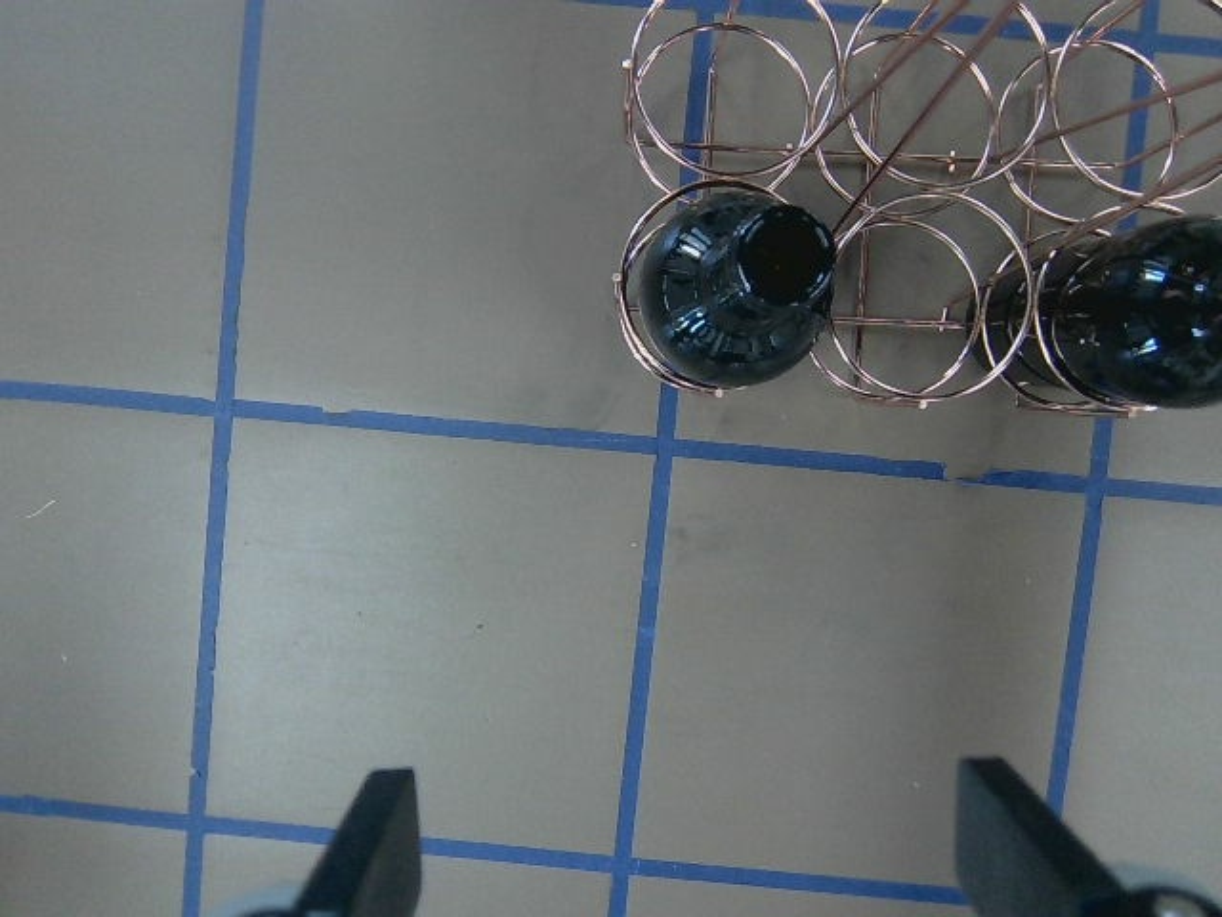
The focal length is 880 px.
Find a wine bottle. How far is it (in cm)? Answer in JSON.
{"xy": [736, 272], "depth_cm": 23.0}
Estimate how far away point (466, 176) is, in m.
0.479
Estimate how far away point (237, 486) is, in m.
0.492
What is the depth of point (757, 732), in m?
0.495
